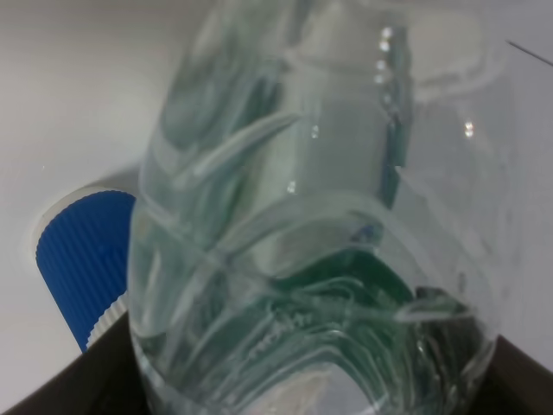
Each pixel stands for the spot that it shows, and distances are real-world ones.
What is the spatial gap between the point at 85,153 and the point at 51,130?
0.066 ft

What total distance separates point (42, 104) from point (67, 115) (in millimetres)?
11

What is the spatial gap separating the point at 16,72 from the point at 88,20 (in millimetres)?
31

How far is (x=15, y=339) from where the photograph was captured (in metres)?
0.245

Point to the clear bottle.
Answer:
(302,217)

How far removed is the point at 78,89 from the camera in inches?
8.13

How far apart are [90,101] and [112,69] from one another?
16mm

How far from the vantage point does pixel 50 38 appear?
7.43 inches

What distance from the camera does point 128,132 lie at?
238 mm

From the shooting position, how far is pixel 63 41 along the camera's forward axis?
0.629 feet

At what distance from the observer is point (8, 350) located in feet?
0.808

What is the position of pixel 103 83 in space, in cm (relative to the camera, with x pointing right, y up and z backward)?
(-7.0, 4.9, -21.2)

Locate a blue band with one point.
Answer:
[82, 260]

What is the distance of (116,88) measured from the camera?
0.218 m

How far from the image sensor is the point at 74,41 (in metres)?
0.194

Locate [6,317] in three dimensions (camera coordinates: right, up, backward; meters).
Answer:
(-0.121, -0.050, -0.238)
